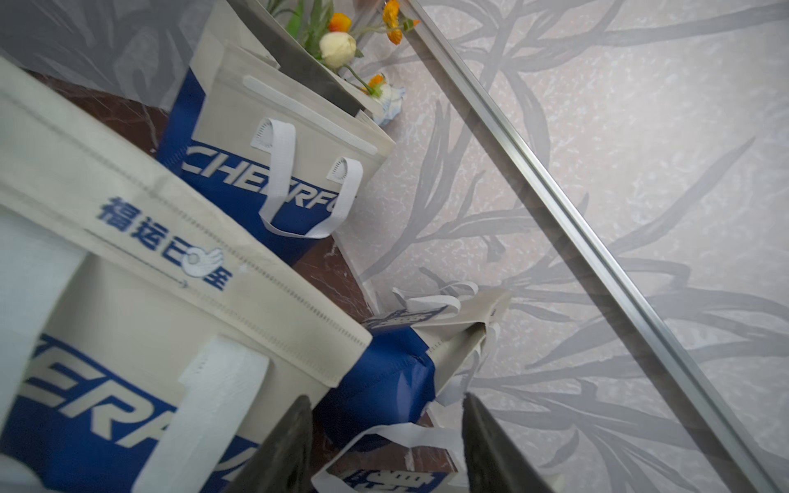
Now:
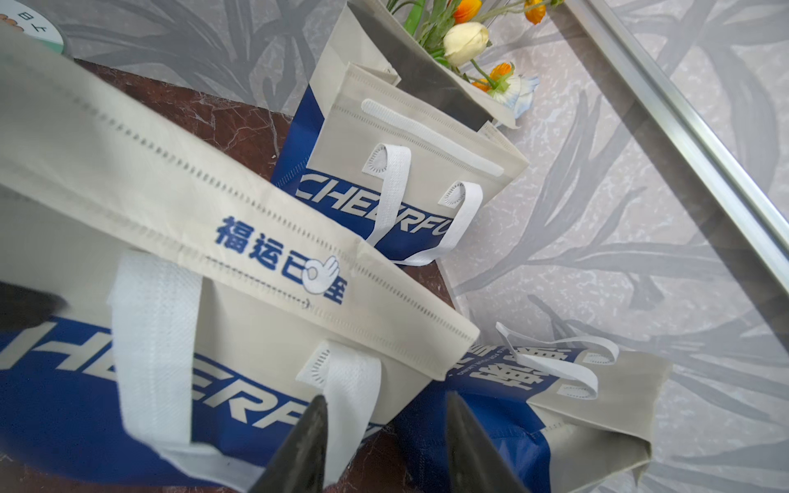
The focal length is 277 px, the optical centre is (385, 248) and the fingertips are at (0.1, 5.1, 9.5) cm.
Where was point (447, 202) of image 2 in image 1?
[335, 177]
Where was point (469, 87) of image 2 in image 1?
[344, 83]
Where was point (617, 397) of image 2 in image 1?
[472, 310]
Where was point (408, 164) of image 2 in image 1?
[294, 140]
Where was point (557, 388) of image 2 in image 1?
[434, 317]
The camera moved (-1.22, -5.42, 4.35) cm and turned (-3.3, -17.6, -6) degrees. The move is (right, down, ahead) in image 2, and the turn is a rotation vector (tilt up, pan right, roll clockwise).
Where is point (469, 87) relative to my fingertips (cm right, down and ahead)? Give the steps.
Same point in image 1: (344, 83)
Lens distortion: small, but non-square pixels can throw off triangulation
Depth: about 25.5 cm
Right of the camera: about 7.8 cm
Down from the camera: about -13.8 cm
Offset = (right, down, depth) - fingertips = (7.8, -13.8, 25.5) - (0.1, 5.1, 9.5) = (7.7, -18.9, 16.0) cm
Would the fingertips close on that exact spot? no
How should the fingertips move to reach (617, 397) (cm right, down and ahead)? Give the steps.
Same point in image 1: (472, 310)
Lens distortion: small
Without the rotation = (472, 310) rotated by (3.3, 17.6, 6) degrees = (569, 317)
Shift in y = 317 - 397 = -80 px
Pixels from centre = 317 - 248 = 69 px
Depth = (focal length * move down - pixels from centre * move ahead) / shift = (277 * (-5.42) - 69 * 4.35) / (-80) = (-1501.34 - 300.15) / (-80) = -1801.49 / (-80) = 22.5 cm
Right of the camera: about 18.9 cm
Down from the camera: about 11.3 cm
Offset = (right, down, depth) - fingertips = (18.9, 11.3, 22.5) - (0.1, 5.1, 9.5) = (18.8, 6.2, 13.0) cm
Would the fingertips close on that exact spot? no
